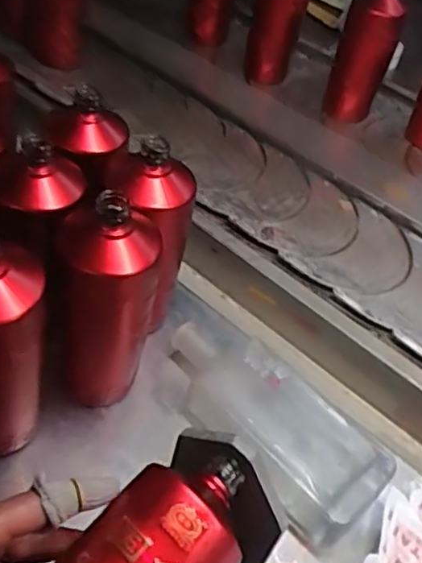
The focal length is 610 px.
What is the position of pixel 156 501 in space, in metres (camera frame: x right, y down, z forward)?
(-0.033, 0.133, 0.376)

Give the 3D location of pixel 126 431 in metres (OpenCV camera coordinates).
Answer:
(-0.078, 0.138, 0.570)

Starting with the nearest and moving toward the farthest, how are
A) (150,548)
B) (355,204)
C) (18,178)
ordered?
(150,548)
(18,178)
(355,204)

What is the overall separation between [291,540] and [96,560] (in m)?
0.21

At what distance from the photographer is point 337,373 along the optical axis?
66.6cm

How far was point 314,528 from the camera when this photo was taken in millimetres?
526

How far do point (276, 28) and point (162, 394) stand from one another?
2.015 ft

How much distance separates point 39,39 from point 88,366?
2.151 feet

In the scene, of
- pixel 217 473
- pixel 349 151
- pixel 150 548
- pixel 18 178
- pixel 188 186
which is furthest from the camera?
pixel 349 151

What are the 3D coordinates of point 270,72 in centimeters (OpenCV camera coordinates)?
(10.1, -35.2, 100.1)

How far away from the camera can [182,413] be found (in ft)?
1.92

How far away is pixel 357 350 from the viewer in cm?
64.2

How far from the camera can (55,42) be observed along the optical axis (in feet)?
3.10

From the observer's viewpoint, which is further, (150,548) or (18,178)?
(18,178)

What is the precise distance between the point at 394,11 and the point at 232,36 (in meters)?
0.28

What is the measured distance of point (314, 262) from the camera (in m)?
0.72

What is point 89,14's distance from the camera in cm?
89.2

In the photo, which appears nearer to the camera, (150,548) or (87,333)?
(150,548)

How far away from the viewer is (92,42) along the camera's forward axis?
3.085 ft

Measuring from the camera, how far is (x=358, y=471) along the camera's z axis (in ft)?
1.75

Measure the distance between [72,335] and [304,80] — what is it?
69.7 cm

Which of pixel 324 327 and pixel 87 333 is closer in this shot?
pixel 87 333

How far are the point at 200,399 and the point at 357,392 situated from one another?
0.18 metres
